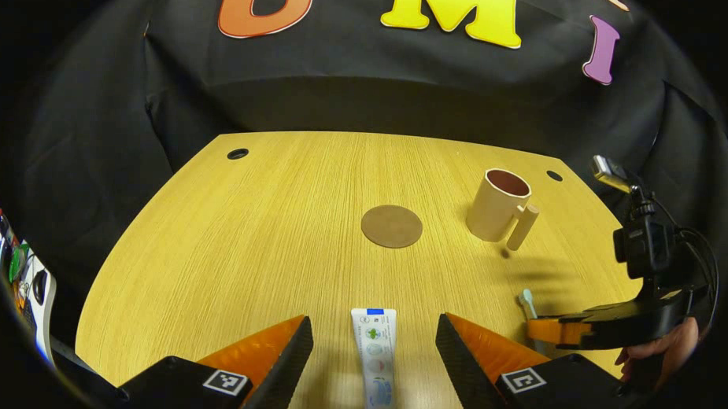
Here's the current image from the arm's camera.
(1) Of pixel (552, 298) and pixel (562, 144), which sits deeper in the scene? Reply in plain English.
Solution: I think pixel (562, 144).
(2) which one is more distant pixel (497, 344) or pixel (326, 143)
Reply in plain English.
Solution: Pixel (326, 143), by depth.
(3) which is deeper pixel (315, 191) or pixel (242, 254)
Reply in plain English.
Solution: Pixel (315, 191) lies farther out.
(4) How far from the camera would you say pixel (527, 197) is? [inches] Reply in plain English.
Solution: Maybe 11.1 inches.
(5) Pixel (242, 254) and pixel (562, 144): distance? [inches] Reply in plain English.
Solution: Somewhere around 34.8 inches.
